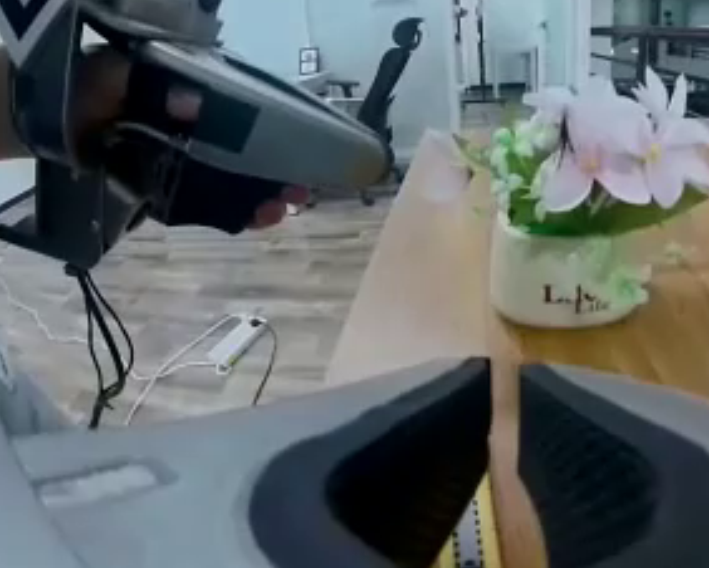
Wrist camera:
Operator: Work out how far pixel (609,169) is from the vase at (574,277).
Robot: 9.8 centimetres
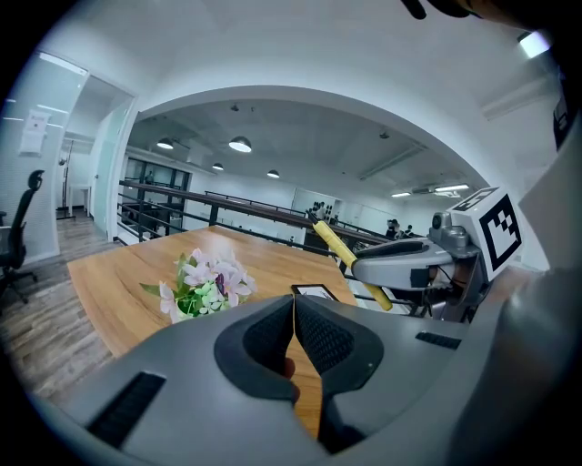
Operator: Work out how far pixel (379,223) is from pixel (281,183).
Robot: 479.5 centimetres
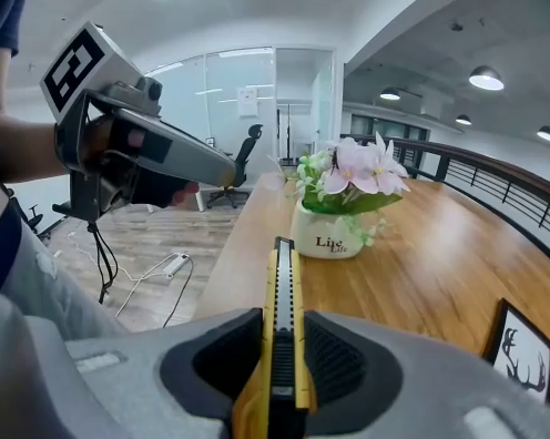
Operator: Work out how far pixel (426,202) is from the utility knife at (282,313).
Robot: 65.3 centimetres
